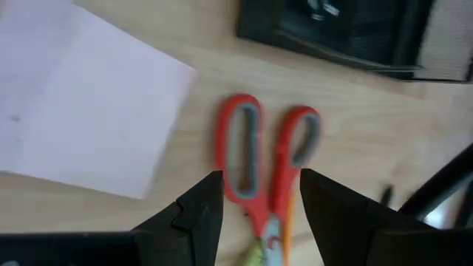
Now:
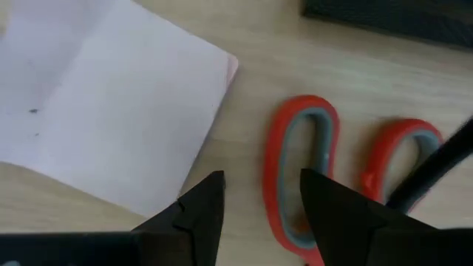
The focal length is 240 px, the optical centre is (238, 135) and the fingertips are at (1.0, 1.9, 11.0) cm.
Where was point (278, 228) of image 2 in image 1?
[227, 188]
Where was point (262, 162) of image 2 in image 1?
[212, 143]
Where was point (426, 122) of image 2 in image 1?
[312, 108]
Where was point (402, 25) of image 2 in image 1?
[297, 45]
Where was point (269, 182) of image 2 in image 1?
[220, 159]
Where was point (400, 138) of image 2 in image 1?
[298, 119]
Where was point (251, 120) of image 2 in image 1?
[202, 113]
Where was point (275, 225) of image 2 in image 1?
[225, 187]
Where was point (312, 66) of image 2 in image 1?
[243, 73]
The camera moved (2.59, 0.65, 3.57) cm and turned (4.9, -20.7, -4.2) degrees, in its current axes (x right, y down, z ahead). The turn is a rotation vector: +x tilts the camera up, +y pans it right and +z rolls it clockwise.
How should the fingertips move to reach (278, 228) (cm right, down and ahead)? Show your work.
Match in image 1: (227, 188)
Lens distortion: small
Without the rotation = (227, 188) rotated by (-4.9, 20.7, 4.2) degrees = (312, 216)
Shift in x = 312 − 278 = 34 px
Pixels from centre = 312 − 238 = 74 px
Depth = (focal length × move right − pixels from centre × move ahead) / shift = (240 × 2.59 − 74 × 3.57) / 34 = (621.6 − 264.18) / 34 = 357.42 / 34 = 10.5 cm
Right of the camera = (x − centre x) × depth / focal length = (278 − 238) × 10.5 / 240 = 1.8 cm
Down from the camera = (y − centre y) × depth / focal length = (228 − 135) × 10.5 / 240 = 4.1 cm
Offset = (right, down, depth) − fingertips = (1.8, 4.1, 10.5) − (1.0, 1.9, 11.0) = (0.8, 2.2, -0.5) cm
Is that point where the fingertips would close? no
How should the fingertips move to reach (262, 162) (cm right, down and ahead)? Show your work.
Match in image 1: (212, 143)
Lens distortion: small
Without the rotation = (212, 143) rotated by (-4.9, 20.7, 4.2) degrees = (299, 166)
Shift in x = 299 − 262 = 37 px
Pixels from centre = 299 − 238 = 61 px
Depth = (focal length × move right − pixels from centre × move ahead) / shift = (240 × 2.59 − 61 × 3.57) / 37 = (621.6 − 217.77) / 37 = 403.83 / 37 = 10.9 cm
Right of the camera = (x − centre x) × depth / focal length = (262 − 238) × 10.9 / 240 = 1.1 cm
Down from the camera = (y − centre y) × depth / focal length = (162 − 135) × 10.9 / 240 = 1.2 cm
Offset = (right, down, depth) − fingertips = (1.1, 1.2, 10.9) − (1.0, 1.9, 11.0) = (0.1, -0.7, -0.1) cm
Is that point where the fingertips would close? yes
